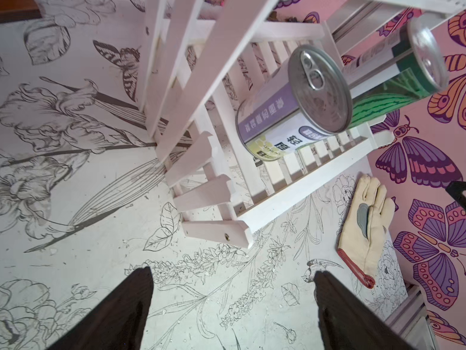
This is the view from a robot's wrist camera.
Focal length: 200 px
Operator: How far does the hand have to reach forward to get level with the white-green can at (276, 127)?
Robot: 0.107 m.
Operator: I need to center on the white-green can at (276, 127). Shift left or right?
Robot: Right.
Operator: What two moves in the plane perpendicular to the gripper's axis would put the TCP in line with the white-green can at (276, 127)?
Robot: Right: 0.036 m and up: 0.037 m.
